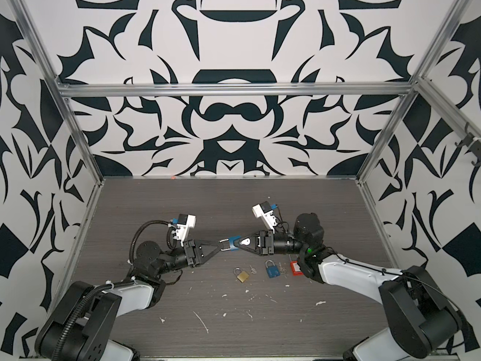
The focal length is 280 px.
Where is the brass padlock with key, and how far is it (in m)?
(241, 275), 0.947 m
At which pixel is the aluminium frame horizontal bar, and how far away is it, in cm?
(239, 89), 95.7 cm
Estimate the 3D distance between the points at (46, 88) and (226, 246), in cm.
79.2
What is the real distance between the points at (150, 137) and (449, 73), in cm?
101.8
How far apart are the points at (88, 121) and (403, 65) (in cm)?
112.3
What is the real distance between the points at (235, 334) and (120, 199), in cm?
73.5
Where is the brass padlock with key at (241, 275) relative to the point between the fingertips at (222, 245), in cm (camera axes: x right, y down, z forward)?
6.8, 13.0, 19.0
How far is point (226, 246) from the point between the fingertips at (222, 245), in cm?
1.0
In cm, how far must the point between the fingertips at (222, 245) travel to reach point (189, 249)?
10.0
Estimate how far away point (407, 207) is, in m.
1.00
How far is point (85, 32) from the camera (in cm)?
82.8
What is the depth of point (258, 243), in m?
0.74
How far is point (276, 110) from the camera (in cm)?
104.5
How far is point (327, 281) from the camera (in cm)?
65.0
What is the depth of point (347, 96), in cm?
99.6
